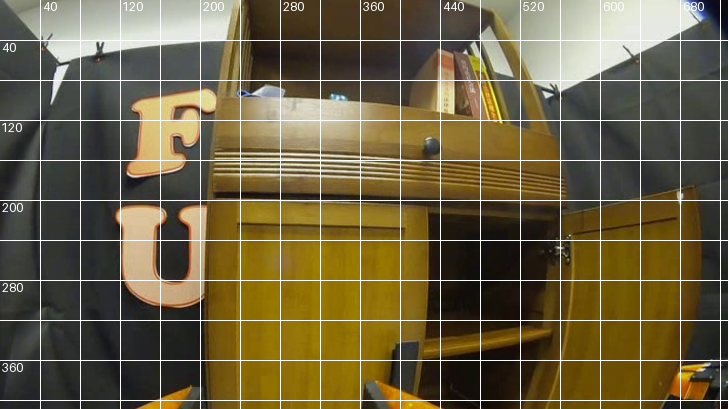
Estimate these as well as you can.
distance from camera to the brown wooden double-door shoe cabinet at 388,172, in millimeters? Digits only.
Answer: 449
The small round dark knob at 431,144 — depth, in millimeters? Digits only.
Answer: 457
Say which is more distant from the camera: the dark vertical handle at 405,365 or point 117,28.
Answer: point 117,28
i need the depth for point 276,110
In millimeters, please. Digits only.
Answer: 436
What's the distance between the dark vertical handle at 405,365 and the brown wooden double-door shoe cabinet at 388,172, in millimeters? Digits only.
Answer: 286
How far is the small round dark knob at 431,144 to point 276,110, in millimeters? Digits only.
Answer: 220
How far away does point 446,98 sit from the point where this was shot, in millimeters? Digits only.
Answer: 705
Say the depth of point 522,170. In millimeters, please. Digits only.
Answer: 520
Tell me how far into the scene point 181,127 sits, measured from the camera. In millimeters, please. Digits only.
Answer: 902
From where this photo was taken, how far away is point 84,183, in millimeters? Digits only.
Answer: 763
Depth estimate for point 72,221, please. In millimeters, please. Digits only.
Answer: 706
